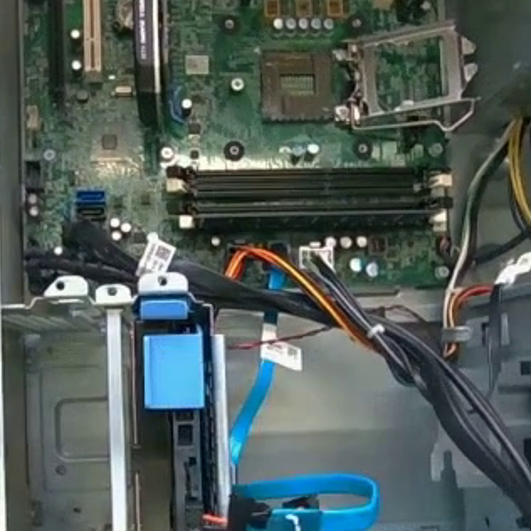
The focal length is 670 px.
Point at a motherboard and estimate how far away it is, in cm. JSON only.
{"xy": [234, 88], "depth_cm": 38.2}
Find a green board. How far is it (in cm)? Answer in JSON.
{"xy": [256, 0], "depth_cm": 38.7}
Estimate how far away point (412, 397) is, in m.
0.399
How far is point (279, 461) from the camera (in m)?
0.395
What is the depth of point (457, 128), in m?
0.391
